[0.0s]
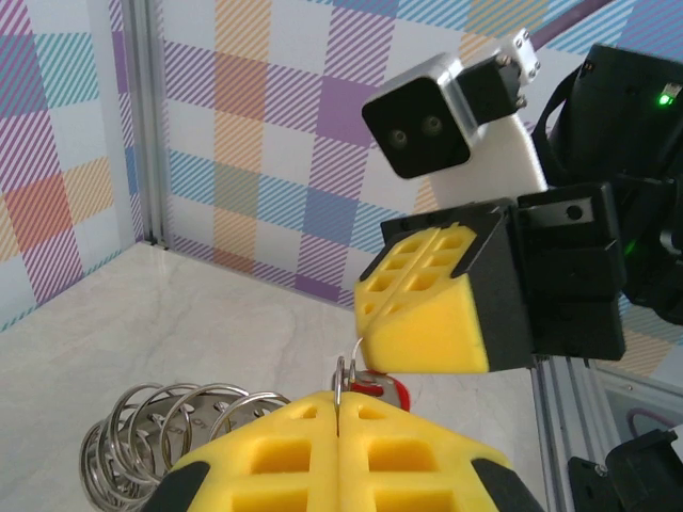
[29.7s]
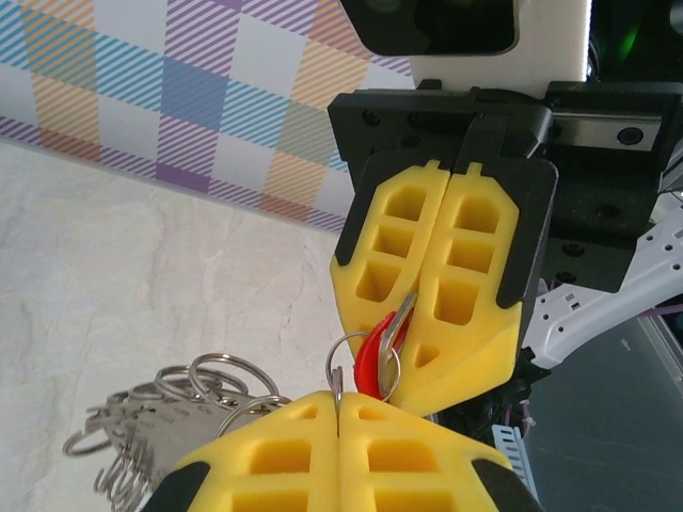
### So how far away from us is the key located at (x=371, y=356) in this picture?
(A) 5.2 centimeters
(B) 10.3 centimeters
B

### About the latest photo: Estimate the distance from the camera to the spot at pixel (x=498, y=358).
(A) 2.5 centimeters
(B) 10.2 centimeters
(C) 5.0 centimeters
B

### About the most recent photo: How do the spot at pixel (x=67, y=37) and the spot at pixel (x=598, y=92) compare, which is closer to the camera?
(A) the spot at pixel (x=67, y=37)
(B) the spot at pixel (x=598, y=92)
B

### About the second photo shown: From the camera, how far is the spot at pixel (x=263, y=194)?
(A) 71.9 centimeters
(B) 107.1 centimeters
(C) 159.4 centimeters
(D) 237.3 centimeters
A

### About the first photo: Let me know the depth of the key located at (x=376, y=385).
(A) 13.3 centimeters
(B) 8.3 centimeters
A

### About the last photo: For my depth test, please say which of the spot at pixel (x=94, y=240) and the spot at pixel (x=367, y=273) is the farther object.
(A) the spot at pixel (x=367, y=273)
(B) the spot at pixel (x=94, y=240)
B

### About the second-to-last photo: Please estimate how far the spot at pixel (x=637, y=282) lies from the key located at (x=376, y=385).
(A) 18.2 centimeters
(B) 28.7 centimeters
A

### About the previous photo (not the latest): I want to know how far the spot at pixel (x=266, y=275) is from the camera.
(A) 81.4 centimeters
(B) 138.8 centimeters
A

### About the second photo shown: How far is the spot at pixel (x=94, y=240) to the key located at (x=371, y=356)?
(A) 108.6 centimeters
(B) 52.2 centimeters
B

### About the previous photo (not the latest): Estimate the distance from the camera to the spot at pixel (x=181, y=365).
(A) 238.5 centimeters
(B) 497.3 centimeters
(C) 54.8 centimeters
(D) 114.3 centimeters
C

